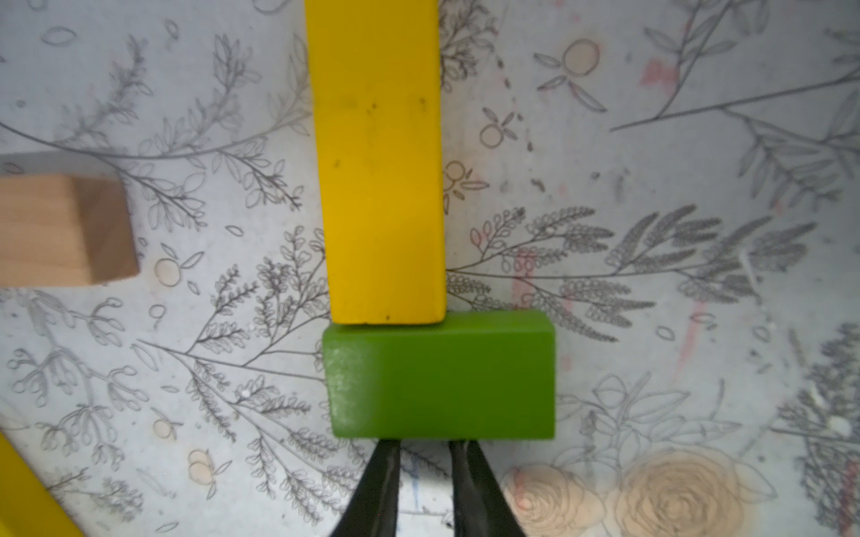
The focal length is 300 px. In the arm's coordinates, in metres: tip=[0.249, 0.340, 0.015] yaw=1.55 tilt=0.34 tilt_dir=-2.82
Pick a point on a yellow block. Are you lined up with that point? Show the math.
Yellow block: pixel (374, 41)
Spot straight below the gripper: (428, 434)
Gap right in the picture ≈ -0.010 m
Gap up in the picture ≈ 0.101 m
Picture right, in the arm's axes = (cos(yaw), sin(yaw)) = (cos(1.55), sin(1.55)) = (0.021, 1.000)
Picture up, in the arm's axes = (-sin(yaw), cos(yaw)) = (-1.000, 0.021)
Move = gap right × picture right + gap up × picture up = -0.010 × (0.021, 1.000) + 0.101 × (-1.000, 0.021) = (-0.101, -0.008) m
Target = tip + move = (0.249, 0.340) + (-0.101, -0.008) = (0.148, 0.332) m
Length of the move = √((-0.101)² + (-0.008)²) = 0.101 m
Lined up (within 0.02 m)? 0.101 ≥ 0.02, so no
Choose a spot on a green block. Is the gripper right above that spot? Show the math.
Green block: pixel (458, 379)
Spot straight below the gripper: (428, 434)
Gap right in the picture ≈ 0.009 m
Gap up in the picture ≈ 0.027 m
Picture right, in the arm's axes = (cos(yaw), sin(yaw)) = (cos(1.55), sin(1.55)) = (0.021, 1.000)
Picture up, in the arm's axes = (-sin(yaw), cos(yaw)) = (-1.000, 0.021)
Move = gap right × picture right + gap up × picture up = 0.009 × (0.021, 1.000) + 0.027 × (-1.000, 0.021) = (-0.027, 0.010) m
Target = tip + move = (0.249, 0.340) + (-0.027, 0.010) = (0.222, 0.350) m
Length of the move = √((-0.027)² + 0.010²) = 0.029 m
Lined up (within 0.02 m)? 0.029 ≥ 0.02, so no
